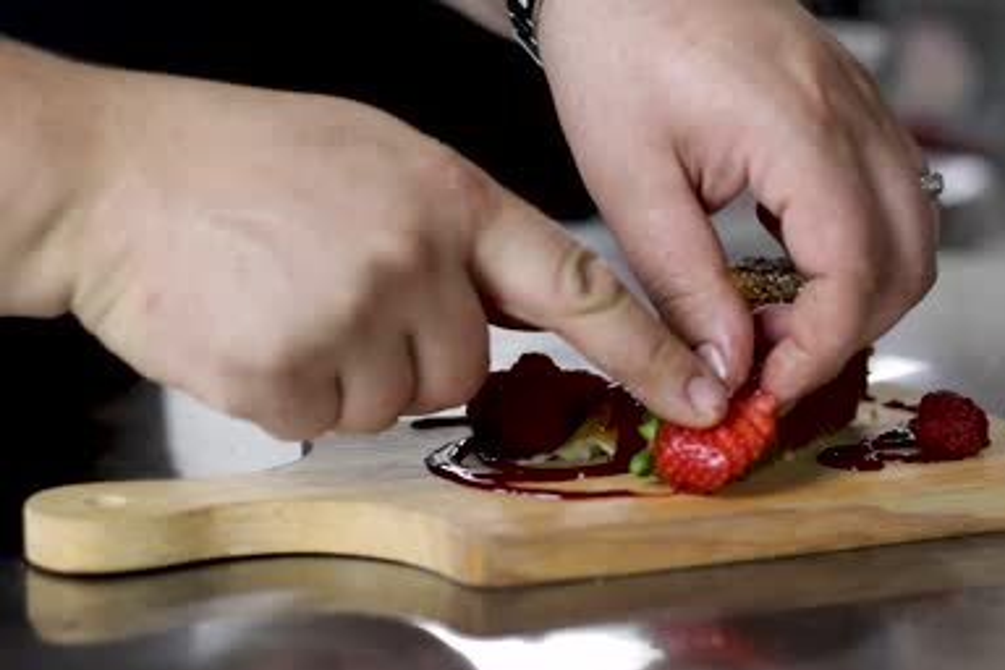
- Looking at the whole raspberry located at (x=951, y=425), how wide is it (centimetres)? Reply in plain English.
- The true width of the whole raspberry located at (x=951, y=425) is 2.1 cm.
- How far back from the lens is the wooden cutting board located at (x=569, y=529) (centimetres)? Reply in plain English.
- Looking through the camera, the wooden cutting board located at (x=569, y=529) is about 92.1 cm away.
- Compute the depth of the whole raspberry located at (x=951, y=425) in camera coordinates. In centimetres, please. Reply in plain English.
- From the viewpoint of this photo, the whole raspberry located at (x=951, y=425) is 101.1 cm away.
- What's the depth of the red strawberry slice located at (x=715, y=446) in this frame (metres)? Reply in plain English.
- The estimated depth of the red strawberry slice located at (x=715, y=446) from the camera is 0.950 m.
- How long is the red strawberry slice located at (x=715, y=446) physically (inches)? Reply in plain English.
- End to end, the red strawberry slice located at (x=715, y=446) spans about 1.5 in.
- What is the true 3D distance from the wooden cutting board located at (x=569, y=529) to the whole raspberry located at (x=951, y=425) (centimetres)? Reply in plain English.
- Going straight from the wooden cutting board located at (x=569, y=529) to the whole raspberry located at (x=951, y=425) covers 14.9 cm.
